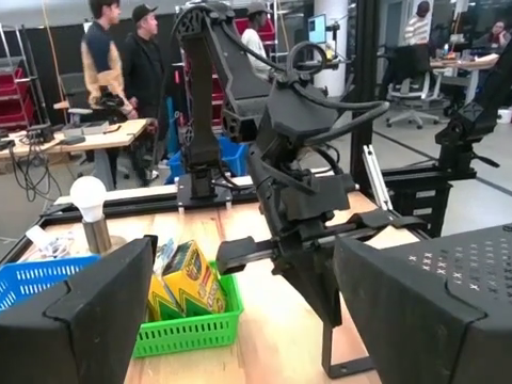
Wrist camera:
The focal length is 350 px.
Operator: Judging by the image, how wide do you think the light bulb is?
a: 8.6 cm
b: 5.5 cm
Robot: b
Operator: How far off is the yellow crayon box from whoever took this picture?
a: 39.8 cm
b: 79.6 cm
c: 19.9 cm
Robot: a
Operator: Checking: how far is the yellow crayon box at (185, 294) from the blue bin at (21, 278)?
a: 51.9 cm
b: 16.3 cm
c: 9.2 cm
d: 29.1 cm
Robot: d
